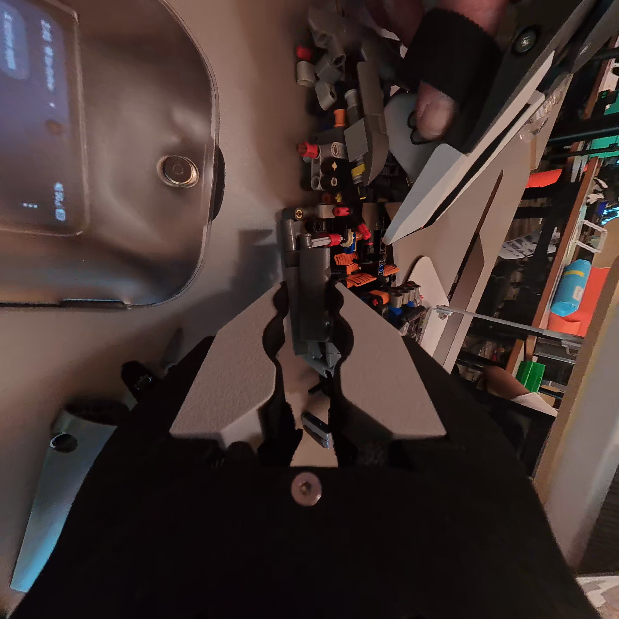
Determine whether the surface at (391, 298) is positioned at a distance of less than 4 inches from the camera. Return JSON. -> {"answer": false}
Determine whether the surface at (404, 261) is positioned at a distance of less than 4.5 inches from the camera. Return JSON. -> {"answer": false}
Determine whether the surface at (612, 500) is positioned at a distance of less than 20 inches from the camera. Return JSON. -> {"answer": true}
